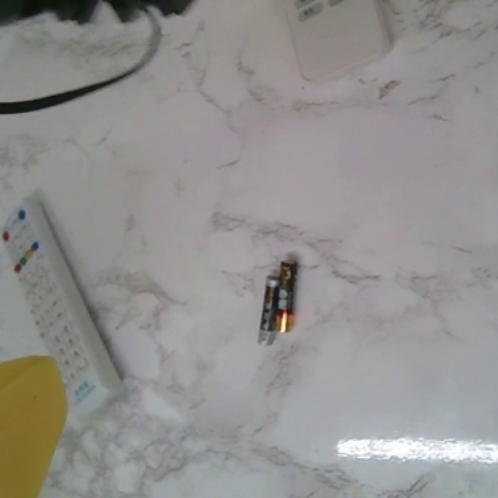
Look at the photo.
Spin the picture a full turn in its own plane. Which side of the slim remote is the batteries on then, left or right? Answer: right
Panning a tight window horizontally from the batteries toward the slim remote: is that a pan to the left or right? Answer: left
